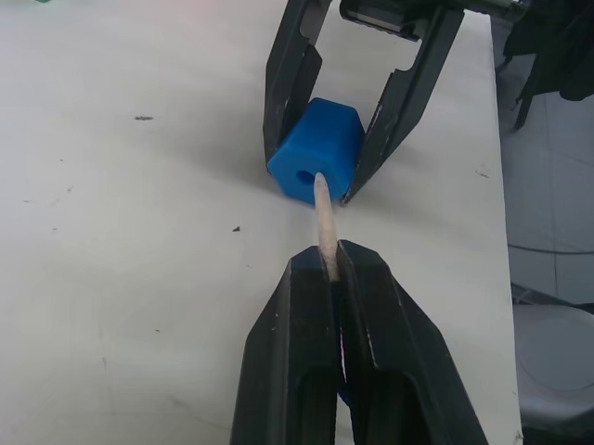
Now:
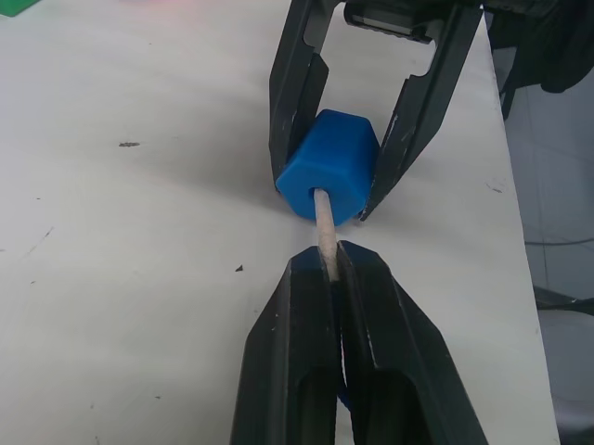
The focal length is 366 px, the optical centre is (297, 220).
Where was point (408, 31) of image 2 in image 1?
[398, 28]
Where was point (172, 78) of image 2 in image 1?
[178, 65]
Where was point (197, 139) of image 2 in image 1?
[197, 121]
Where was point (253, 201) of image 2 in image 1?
[246, 179]
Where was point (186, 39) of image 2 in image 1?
[194, 30]
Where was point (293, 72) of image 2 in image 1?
[286, 60]
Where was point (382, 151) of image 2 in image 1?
[366, 138]
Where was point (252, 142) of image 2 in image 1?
[249, 126]
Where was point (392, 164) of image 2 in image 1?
[373, 147]
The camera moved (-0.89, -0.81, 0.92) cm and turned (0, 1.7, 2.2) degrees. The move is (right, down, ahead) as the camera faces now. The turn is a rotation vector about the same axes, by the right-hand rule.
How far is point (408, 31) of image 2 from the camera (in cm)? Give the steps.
Match in image 1: (398, 28)
Lens distortion: small
Without the rotation = (398, 28) rotated by (0, -1.7, -2.2) degrees = (379, 26)
Parallax in x = 379 − 408 = -29 px
Pixels from centre = 379 − 297 = 82 px
Depth = (focal length × move right − pixels from centre × move ahead) / parallax = (366 × (-0.89) − 82 × 0.92) / (-29) = (-325.74 − 75.44) / (-29) = -401.18 / (-29) = 13.8 cm
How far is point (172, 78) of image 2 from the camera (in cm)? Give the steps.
Match in image 1: (178, 65)
Lens distortion: small
Without the rotation = (178, 65) rotated by (0, -1.7, -2.2) degrees = (160, 68)
Parallax in x = 160 − 172 = -12 px
Pixels from centre = 160 − 297 = -137 px
Depth = (focal length × move right − pixels from centre × move ahead) / parallax = (366 × (-0.89) − (-137) × 0.92) / (-12) = (-325.74 − (-126.04)) / (-12) = -199.7 / (-12) = 16.6 cm
